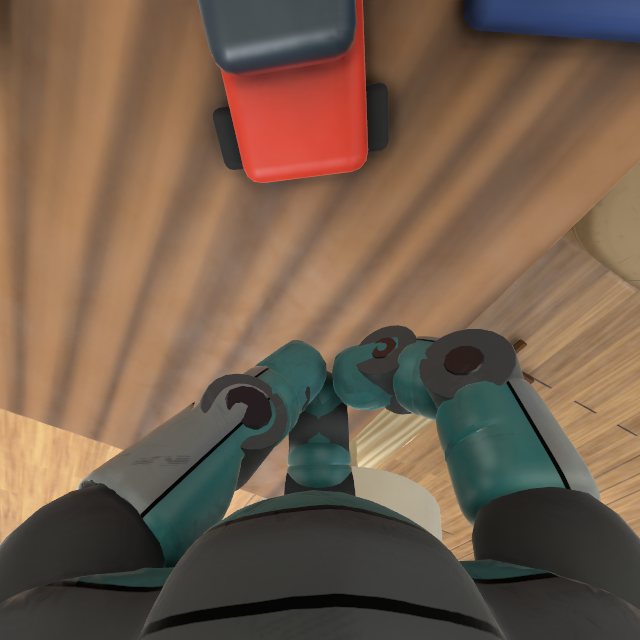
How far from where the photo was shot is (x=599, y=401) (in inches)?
47.90

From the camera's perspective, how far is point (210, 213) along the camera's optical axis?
181 millimetres

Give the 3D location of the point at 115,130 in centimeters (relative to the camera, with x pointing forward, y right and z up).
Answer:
(16.1, -10.6, 9.8)

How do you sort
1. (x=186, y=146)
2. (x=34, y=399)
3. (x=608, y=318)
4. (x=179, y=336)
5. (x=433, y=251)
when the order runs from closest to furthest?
(x=186, y=146), (x=433, y=251), (x=179, y=336), (x=34, y=399), (x=608, y=318)

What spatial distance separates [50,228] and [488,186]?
0.845 feet

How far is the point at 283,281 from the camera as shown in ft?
0.666

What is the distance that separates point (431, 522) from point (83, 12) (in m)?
1.026

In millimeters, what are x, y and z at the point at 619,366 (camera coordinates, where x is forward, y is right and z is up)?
(1120, 1079, -168)

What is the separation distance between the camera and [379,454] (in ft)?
4.554

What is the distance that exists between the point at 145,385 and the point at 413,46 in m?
0.287

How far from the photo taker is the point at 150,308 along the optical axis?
22.0cm

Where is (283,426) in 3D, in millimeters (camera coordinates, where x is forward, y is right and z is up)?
(80, -9, -28)

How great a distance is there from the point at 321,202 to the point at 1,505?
2931mm

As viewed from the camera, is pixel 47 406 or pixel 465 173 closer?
pixel 465 173

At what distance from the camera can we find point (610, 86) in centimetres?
14.1

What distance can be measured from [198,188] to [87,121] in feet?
0.197

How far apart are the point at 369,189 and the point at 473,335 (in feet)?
0.384

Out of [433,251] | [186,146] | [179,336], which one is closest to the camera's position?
[186,146]

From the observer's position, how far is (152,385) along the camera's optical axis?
26.2 cm

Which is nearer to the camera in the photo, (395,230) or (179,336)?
(395,230)

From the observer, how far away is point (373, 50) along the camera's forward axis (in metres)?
0.139

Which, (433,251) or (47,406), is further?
(47,406)

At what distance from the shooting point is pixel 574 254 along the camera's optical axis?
2.979 feet
